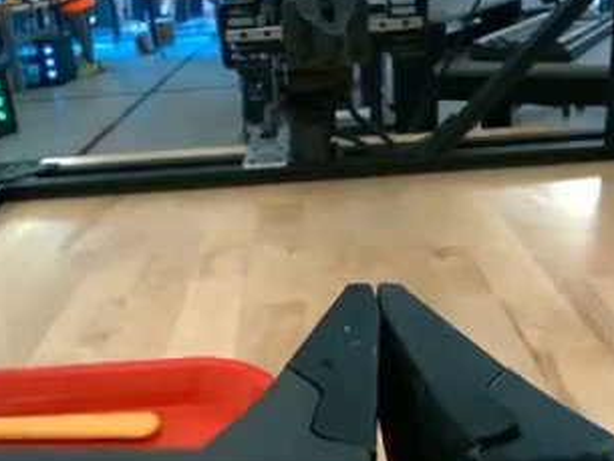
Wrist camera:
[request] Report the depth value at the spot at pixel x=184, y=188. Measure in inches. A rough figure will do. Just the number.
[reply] 30
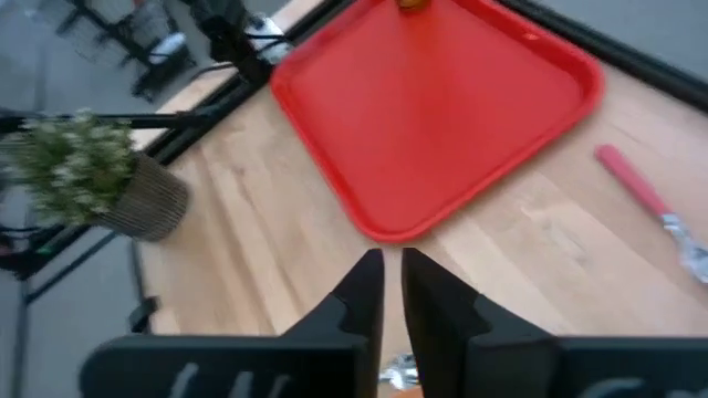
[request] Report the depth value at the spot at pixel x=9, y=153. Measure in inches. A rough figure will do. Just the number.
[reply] 18
